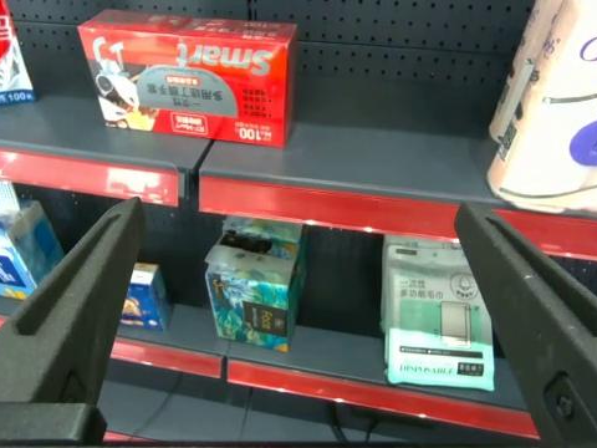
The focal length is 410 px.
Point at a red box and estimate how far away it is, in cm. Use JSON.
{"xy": [193, 75], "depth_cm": 44.8}
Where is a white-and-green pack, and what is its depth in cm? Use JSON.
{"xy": [437, 319], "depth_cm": 68.6}
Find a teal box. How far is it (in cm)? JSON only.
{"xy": [5, 243], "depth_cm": 65.8}
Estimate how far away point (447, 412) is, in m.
0.677
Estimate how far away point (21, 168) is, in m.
0.478
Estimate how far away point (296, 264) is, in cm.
66.5
